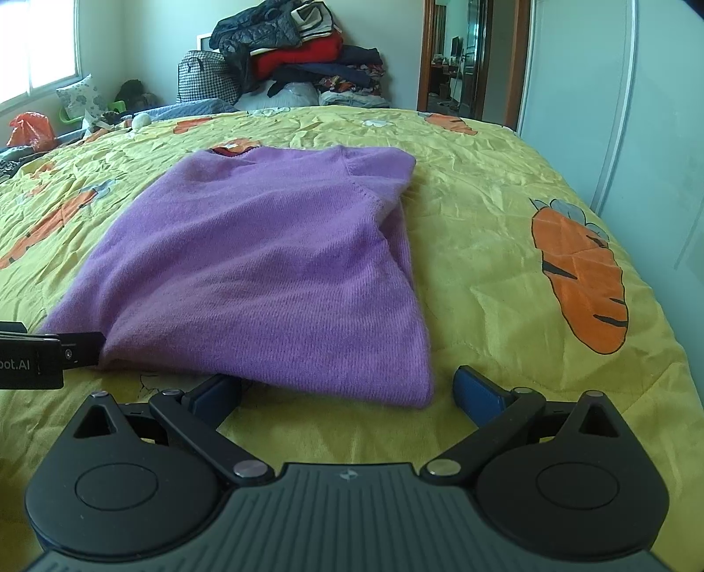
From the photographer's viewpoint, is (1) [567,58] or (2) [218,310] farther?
(1) [567,58]

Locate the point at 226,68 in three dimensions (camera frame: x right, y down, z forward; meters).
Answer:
(-0.767, -1.426, 1.595)

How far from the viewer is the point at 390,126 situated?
1.729 feet

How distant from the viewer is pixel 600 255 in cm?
22.3

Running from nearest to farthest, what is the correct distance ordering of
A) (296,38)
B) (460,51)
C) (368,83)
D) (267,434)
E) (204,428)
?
(204,428)
(267,434)
(296,38)
(368,83)
(460,51)

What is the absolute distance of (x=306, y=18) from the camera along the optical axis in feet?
4.933

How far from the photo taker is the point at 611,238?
10.05 inches

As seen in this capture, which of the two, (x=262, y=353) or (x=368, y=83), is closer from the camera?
(x=262, y=353)

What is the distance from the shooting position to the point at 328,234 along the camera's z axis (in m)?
0.177

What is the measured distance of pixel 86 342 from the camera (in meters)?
0.127

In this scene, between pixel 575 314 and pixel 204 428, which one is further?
pixel 575 314

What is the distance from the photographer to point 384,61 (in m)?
1.924

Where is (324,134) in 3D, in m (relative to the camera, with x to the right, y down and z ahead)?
(-0.039, -0.255, 0.475)

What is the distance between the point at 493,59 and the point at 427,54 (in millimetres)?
1752

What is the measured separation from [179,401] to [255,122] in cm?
65.3

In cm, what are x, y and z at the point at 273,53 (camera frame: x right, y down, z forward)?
(-46.9, -150.9, 159.6)

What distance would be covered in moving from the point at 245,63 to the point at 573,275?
216.2 cm

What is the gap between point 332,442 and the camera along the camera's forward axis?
118mm

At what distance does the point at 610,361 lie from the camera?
0.459 ft

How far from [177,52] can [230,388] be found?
10.613ft

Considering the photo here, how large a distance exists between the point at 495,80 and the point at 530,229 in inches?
157.32

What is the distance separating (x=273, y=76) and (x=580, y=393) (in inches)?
89.75

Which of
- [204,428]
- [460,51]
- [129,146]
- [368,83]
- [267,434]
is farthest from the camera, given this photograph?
[460,51]
